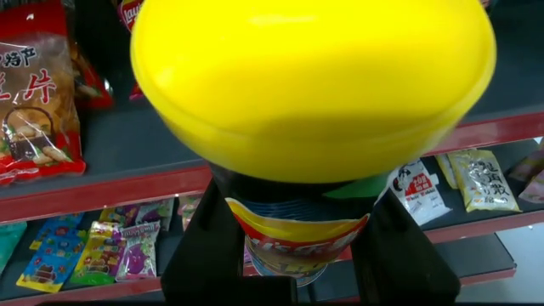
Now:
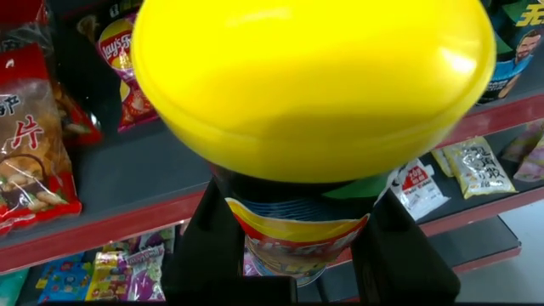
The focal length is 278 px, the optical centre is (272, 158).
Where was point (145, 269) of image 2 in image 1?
[139, 244]
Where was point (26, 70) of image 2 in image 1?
[46, 24]
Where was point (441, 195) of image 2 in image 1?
[443, 206]
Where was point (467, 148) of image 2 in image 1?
[475, 162]
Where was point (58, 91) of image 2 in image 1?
[74, 50]
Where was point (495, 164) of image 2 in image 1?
[501, 181]
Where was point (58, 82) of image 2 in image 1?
[75, 42]
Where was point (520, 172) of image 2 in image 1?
[526, 192]
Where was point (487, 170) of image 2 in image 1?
[492, 186]
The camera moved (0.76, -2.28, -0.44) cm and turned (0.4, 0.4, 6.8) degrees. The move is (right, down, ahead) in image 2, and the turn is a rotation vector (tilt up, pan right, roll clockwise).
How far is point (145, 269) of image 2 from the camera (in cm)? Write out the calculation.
Match in image 1: (139, 244)
Lens distortion: small
With the camera's turn undone = (139, 244) rotated by (-0.4, -0.4, -6.8) degrees = (148, 262)
Parallax in y = 262 - 269 = -7 px, too small to triangulate
Estimated depth: about 71.8 cm
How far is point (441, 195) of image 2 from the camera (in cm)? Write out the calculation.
Match in image 1: (443, 206)
Lens distortion: small
With the camera's turn undone = (443, 206) rotated by (-0.4, -0.4, -6.8) degrees = (445, 187)
Parallax in y = 187 - 195 = -8 px, too small to triangulate
Estimated depth: about 74.0 cm
